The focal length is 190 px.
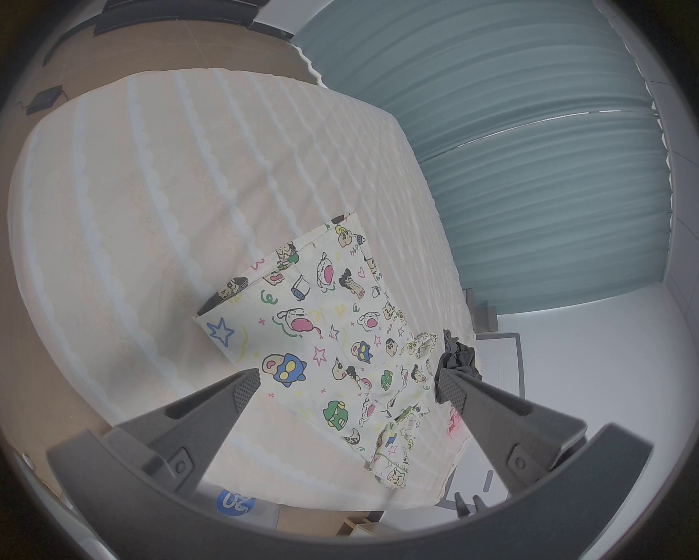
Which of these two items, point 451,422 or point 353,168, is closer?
point 353,168

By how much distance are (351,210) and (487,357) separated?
1.80 metres

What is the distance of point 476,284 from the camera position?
5.392ft

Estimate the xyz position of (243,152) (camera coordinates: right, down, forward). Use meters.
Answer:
(-0.152, -0.182, 0.215)

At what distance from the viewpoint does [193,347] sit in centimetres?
14.5

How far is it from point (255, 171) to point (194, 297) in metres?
0.19

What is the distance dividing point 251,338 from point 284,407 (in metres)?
0.10

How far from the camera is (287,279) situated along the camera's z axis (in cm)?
23.1

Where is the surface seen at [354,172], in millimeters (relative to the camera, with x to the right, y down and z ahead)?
(11, -266, 427)

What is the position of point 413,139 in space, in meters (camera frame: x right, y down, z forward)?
(0.480, -1.048, 1.161)

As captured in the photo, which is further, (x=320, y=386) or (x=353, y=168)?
(x=353, y=168)

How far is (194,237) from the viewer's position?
0.16m

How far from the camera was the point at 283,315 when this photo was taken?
0.22 metres

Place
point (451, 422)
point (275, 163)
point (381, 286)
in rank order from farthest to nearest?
point (451, 422) → point (381, 286) → point (275, 163)

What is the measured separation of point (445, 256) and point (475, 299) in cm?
108.8

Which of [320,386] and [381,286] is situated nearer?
[320,386]

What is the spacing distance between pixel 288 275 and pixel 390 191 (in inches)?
19.28

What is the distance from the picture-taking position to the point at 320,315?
0.849 ft

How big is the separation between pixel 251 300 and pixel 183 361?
0.310 feet

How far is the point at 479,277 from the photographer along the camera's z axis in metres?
1.58

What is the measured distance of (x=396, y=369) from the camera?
0.42 m

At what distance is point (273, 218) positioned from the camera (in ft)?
0.80

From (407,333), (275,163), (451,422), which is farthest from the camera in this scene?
(451,422)
